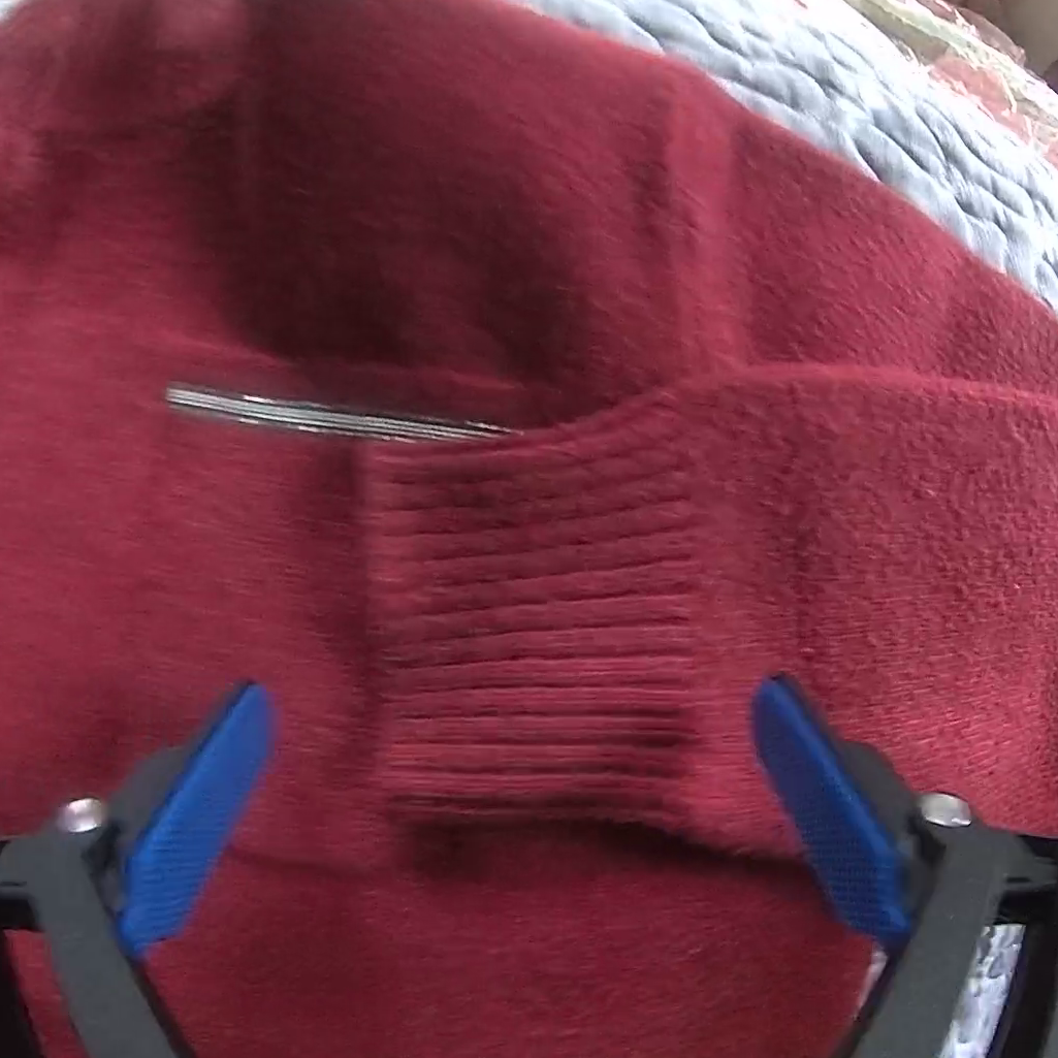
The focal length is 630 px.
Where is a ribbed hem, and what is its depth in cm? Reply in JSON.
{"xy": [534, 571], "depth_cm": 11.9}
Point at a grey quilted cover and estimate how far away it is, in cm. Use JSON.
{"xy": [843, 91], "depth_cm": 14.2}
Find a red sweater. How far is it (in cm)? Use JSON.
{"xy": [511, 892], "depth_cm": 11.2}
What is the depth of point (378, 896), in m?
0.109
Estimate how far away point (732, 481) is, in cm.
11.6
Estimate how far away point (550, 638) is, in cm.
11.6
